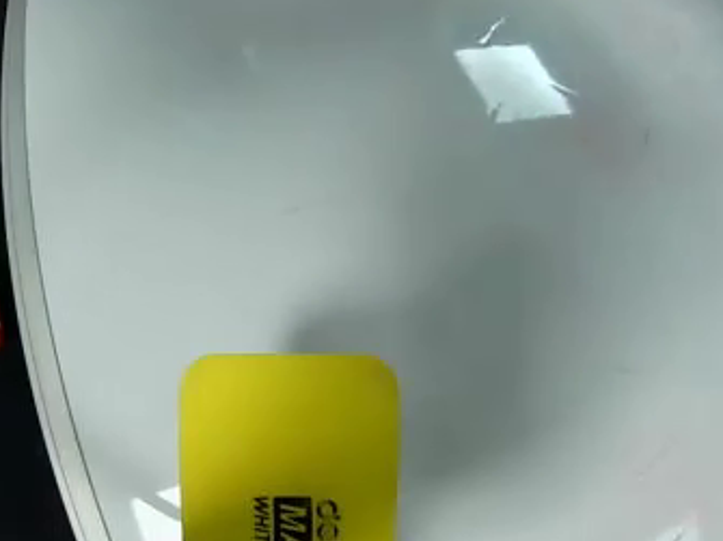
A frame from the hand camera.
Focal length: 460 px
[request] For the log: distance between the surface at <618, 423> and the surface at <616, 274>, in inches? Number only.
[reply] 2.7
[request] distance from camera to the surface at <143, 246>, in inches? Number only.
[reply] 7.2
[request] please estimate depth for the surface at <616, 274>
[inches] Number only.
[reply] 7.8
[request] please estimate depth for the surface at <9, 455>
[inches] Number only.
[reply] 6.0
